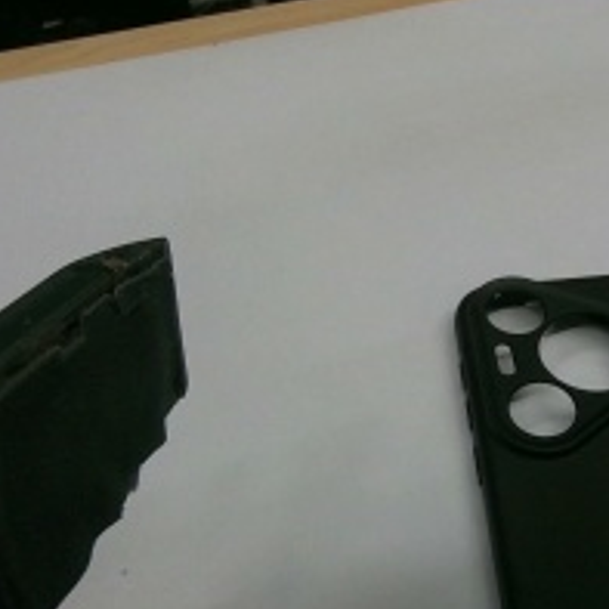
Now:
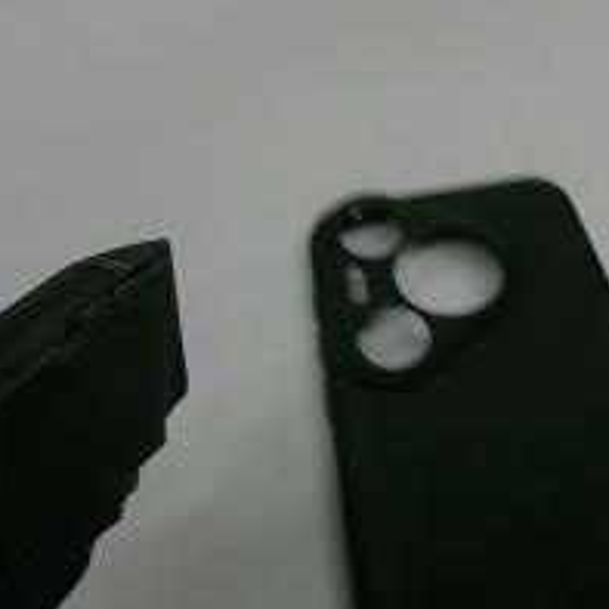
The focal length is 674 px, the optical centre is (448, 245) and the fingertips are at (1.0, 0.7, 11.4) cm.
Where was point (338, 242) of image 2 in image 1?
[486, 319]
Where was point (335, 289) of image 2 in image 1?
[484, 359]
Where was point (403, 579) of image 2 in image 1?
out of view
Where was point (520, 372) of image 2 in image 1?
out of view
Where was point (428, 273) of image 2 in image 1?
[570, 353]
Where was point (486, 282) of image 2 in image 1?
out of view
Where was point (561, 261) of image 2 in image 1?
out of view
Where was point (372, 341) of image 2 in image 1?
[520, 410]
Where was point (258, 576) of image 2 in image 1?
out of view
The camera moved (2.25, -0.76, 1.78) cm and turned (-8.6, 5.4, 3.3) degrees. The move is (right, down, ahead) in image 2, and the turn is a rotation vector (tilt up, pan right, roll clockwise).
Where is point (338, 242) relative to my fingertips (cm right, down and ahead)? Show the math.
Match in image 1: (486, 319)
Lens distortion: small
With the camera's turn undone = (486, 319) rotated by (8.6, -5.4, -3.3) degrees = (424, 217)
Shift in x = 424 - 338 = 86 px
Pixels from centre = 424 - 448 = -24 px
Depth = (focal length · move right - pixels from centre · move ahead) / shift = (674 · 2.25 - (-24) · 1.78) / 86 = (1516.5 - (-42.72)) / 86 = 1559.22 / 86 = 18.1 cm
Right of the camera = (x - centre x) · depth / focal length = (338 - 448) · 18.1 / 674 = -3.0 cm
Down from the camera = (y - centre y) · depth / focal length = (242 - 245) · 18.1 / 674 = -0.1 cm
Offset = (right, down, depth) - fingertips = (-3.0, -0.1, 18.1) - (1.0, 0.7, 11.4) = (-4.0, -0.8, 6.7) cm
Between the fingers? no
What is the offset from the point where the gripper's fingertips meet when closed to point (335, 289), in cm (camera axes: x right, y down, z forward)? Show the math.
Match in image 1: (484, 359)
Lens distortion: small
With the camera's turn undone = (484, 359) rotated by (8.6, -5.4, -3.3) degrees = (424, 256)
Shift in x = 424 - 335 = 89 px
Pixels from centre = 424 - 448 = -24 px
Depth = (focal length · move right - pixels from centre · move ahead) / shift = (674 · 2.25 - (-24) · 1.78) / 89 = (1516.5 - (-42.72)) / 89 = 1559.22 / 89 = 17.5 cm
Right of the camera = (x - centre x) · depth / focal length = (335 - 448) · 17.5 / 674 = -2.9 cm
Down from the camera = (y - centre y) · depth / focal length = (289 - 245) · 17.5 / 674 = 1.1 cm
Offset = (right, down, depth) - fingertips = (-2.9, 1.1, 17.5) - (1.0, 0.7, 11.4) = (-3.9, 0.4, 6.1) cm
Between the fingers? no
